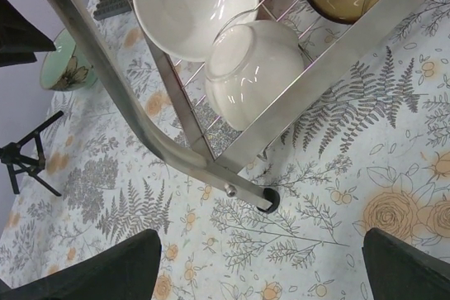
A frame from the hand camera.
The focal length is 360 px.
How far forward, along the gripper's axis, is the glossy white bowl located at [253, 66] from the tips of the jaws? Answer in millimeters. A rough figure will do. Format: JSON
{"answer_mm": 167}
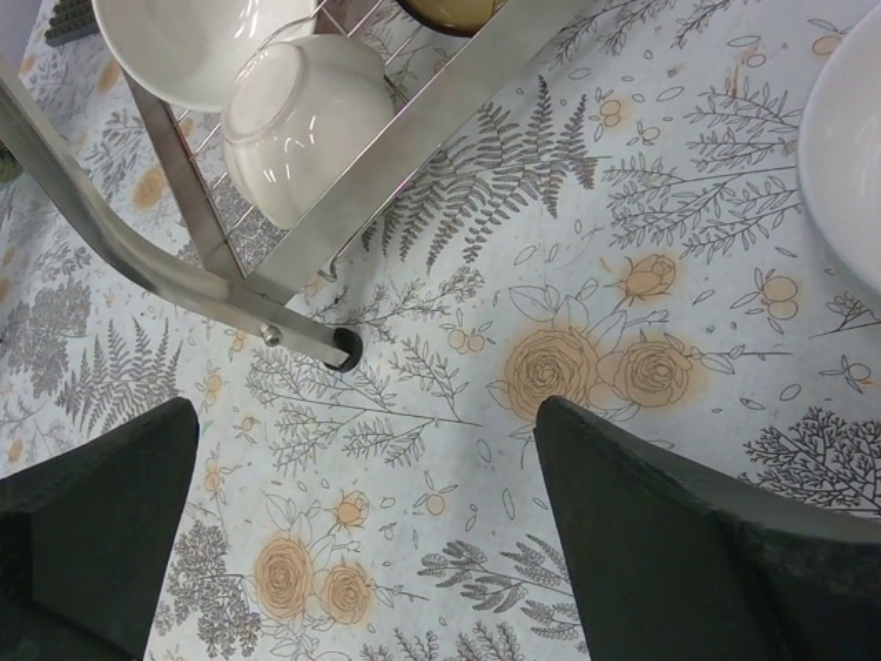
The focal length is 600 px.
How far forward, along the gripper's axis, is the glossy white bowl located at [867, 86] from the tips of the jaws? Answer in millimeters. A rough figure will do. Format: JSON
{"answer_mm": 80}
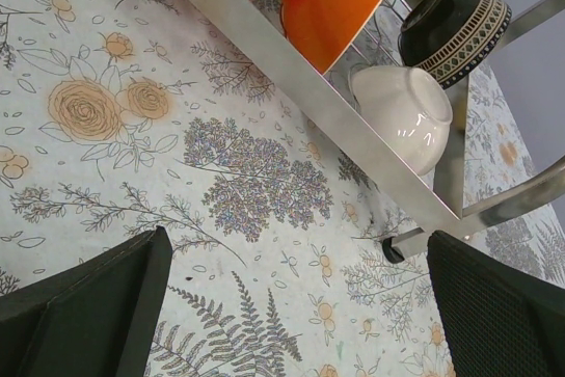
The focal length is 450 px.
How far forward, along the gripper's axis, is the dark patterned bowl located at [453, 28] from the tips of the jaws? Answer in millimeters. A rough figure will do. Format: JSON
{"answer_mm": 272}
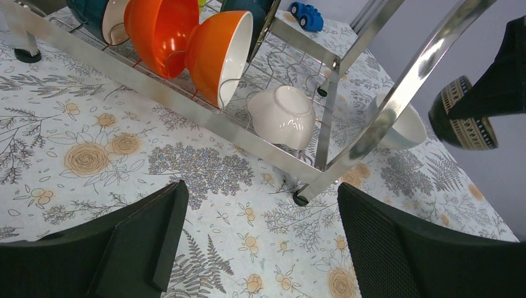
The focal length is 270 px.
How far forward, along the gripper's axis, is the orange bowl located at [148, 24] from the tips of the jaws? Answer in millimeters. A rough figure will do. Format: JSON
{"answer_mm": 189}
